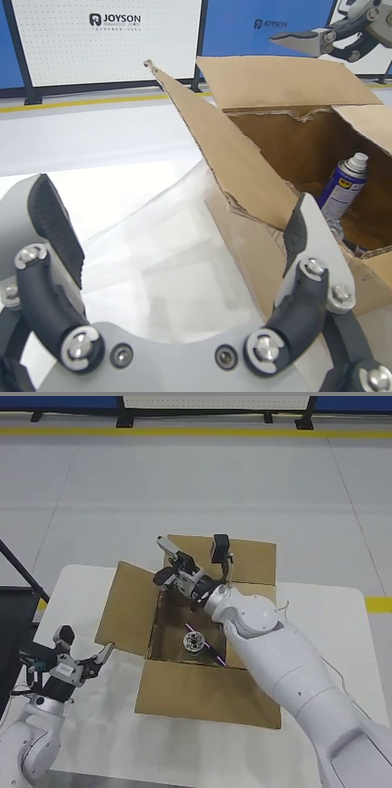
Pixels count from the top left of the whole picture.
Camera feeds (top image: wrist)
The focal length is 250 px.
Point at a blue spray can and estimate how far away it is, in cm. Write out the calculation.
Location: (347, 182)
Edge pixels: (331, 176), (356, 194)
Apparent size = sqrt((356 - 331)**2 + (194 - 176)**2) = 31 px
Actual size ~ 4.3 cm
Depth = focal length * actual size / apparent size = 250 * 4.3 / 31 = 34.7 cm
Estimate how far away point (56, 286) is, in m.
0.075
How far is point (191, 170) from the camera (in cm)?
48.3
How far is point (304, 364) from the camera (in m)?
0.250
